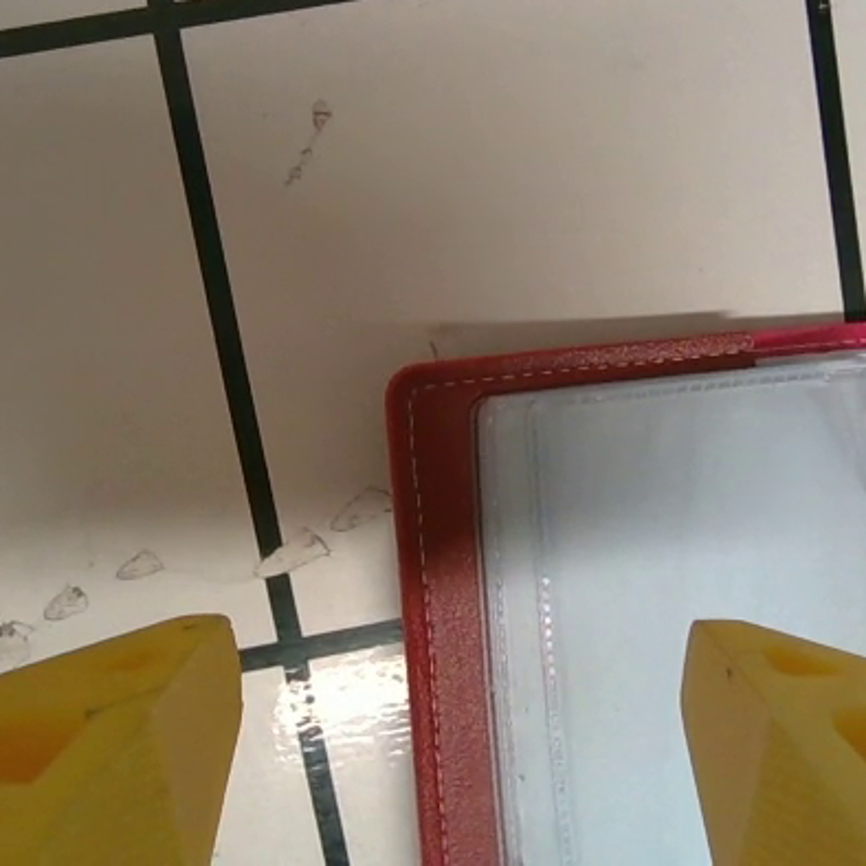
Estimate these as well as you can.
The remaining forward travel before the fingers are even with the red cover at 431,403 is 49 mm.
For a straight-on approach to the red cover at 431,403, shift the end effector 4 mm left and 3 mm up.
